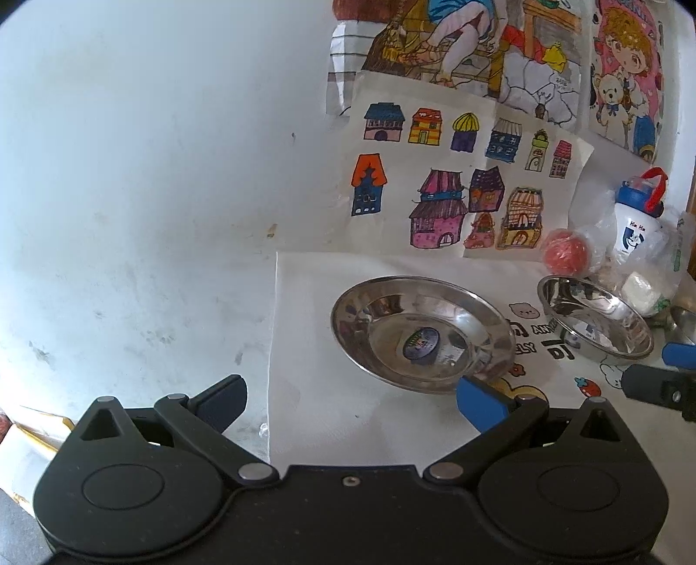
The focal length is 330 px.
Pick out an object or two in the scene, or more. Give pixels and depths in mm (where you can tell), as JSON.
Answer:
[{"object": "red ball", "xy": [565, 254], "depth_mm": 401}, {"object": "blue-capped bottle", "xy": [635, 221]}, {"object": "flanged steel plate", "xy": [384, 347], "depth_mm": 276}, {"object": "desk", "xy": [330, 417], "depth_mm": 209}]

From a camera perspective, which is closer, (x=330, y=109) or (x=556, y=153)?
(x=330, y=109)

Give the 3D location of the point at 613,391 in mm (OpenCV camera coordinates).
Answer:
(260, 93, 232)

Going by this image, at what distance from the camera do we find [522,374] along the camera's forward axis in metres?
0.26

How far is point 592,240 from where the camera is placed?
1.331 ft

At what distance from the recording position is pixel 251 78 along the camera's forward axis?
0.30 metres

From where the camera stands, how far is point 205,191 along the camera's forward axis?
0.37 m

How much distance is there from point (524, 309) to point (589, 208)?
0.29 m

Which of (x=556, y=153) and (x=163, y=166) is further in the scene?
(x=556, y=153)

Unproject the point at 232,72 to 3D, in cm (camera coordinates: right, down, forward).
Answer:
(-13.8, -26.5, 29.3)

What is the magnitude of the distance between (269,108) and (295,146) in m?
0.06

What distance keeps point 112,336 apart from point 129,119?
0.36 meters

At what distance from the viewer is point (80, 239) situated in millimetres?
357

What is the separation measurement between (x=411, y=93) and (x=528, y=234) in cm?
28.1

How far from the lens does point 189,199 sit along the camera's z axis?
367 millimetres

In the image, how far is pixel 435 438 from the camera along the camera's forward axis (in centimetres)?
19.9

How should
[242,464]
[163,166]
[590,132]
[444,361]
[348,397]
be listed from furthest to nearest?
[590,132]
[163,166]
[444,361]
[348,397]
[242,464]

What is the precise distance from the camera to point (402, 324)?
11.99 inches
